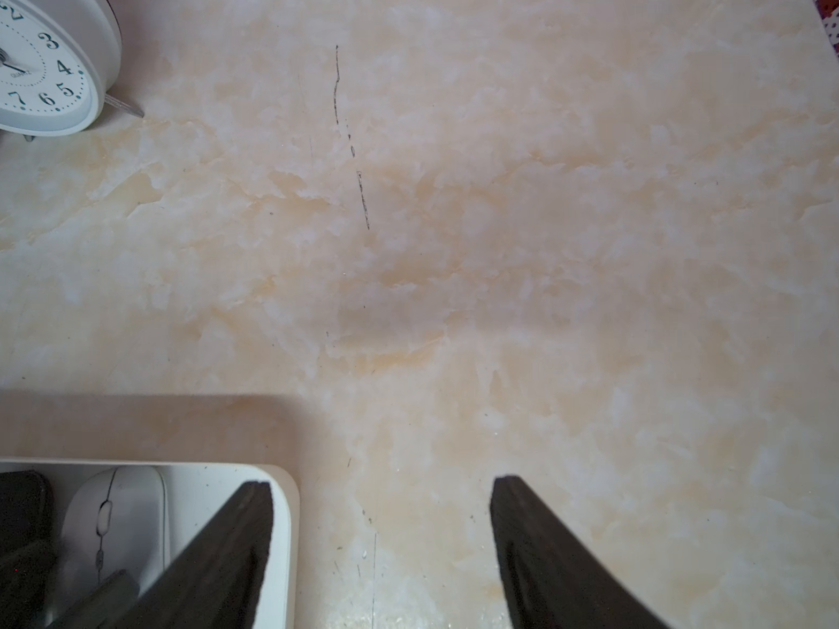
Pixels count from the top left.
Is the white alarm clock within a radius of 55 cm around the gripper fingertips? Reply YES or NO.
YES.
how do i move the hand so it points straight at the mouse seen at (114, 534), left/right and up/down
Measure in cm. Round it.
14 cm to the left; 10 cm down.
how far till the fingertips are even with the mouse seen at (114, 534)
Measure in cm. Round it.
6 cm.
